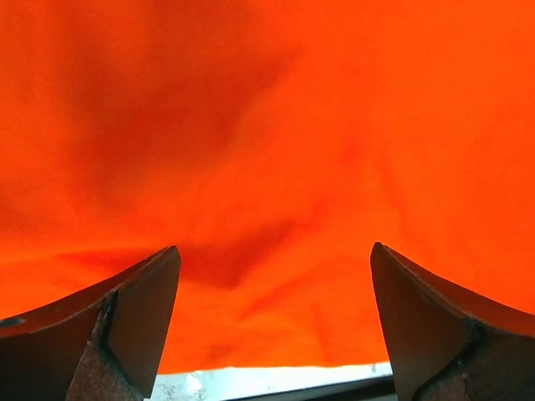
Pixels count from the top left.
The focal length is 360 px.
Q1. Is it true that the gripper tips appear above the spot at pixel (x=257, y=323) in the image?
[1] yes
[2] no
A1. 1

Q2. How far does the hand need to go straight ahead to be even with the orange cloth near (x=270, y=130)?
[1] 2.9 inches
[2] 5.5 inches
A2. 1

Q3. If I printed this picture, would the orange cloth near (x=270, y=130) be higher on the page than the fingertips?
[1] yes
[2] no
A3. 1

